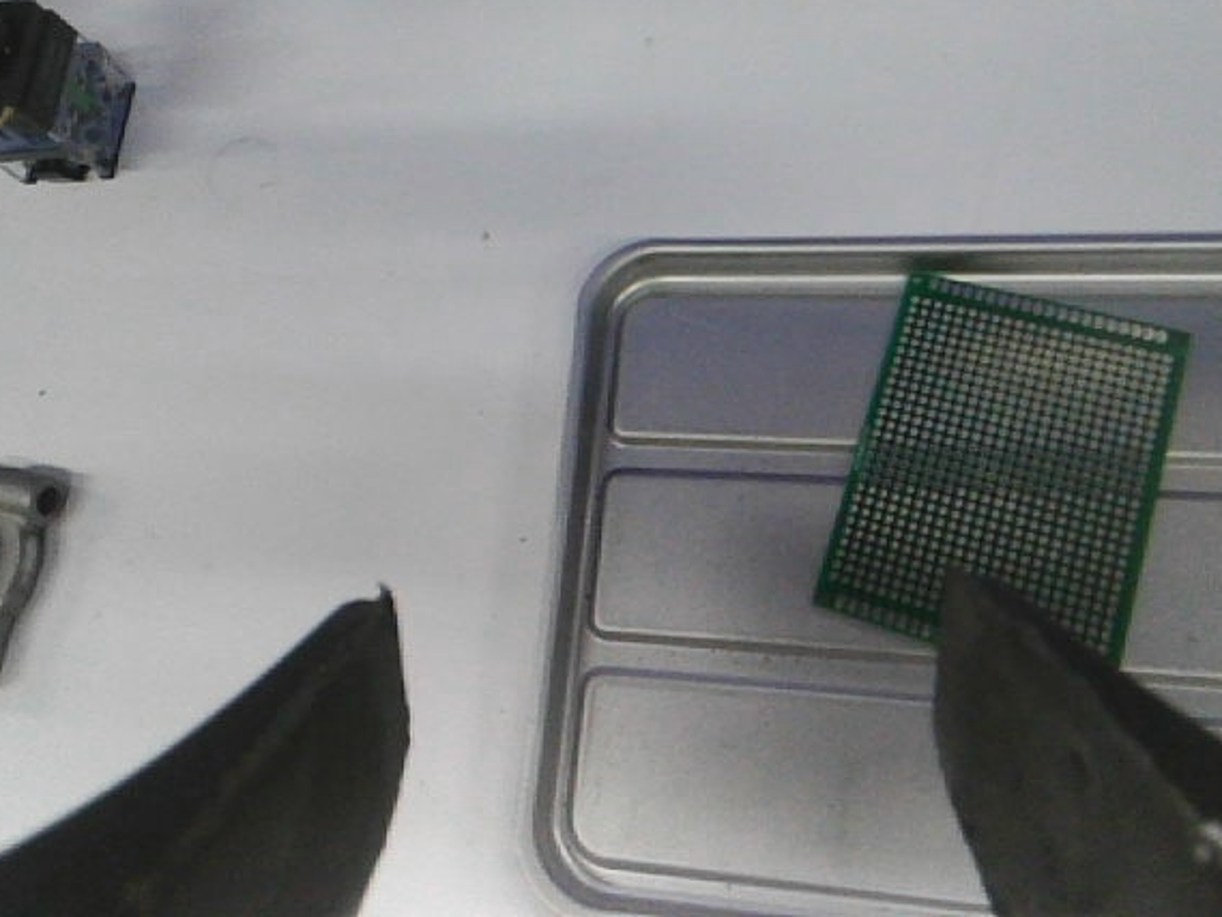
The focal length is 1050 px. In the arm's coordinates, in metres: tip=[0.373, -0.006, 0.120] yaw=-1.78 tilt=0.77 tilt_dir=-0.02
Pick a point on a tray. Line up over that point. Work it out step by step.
Tray: pixel (737, 761)
Where the gripper would land: (771, 735)
Offset right in the picture ≈ -0.007 m
Offset up in the picture ≈ -0.005 m
Picture right, in the arm's axes = (cos(yaw), sin(yaw)) = (cos(-1.78), sin(-1.78)) = (-0.208, -0.978)
Picture up, in the arm's axes = (-sin(yaw), cos(yaw)) = (0.978, -0.208)
Move = offset right × picture right + offset up × picture up = -0.007 × (-0.208, -0.978) + (-0.005) × (0.978, -0.208) = (-0.003, 0.008) m
Goal = tip + move = (0.373, -0.006) + (-0.003, 0.008) = (0.370, 0.002) m
Length of the move = √((-0.003)² + 0.008²) = 0.009 m
Lined up already (within 0.02 m)? 0.009 < 0.02, so yes
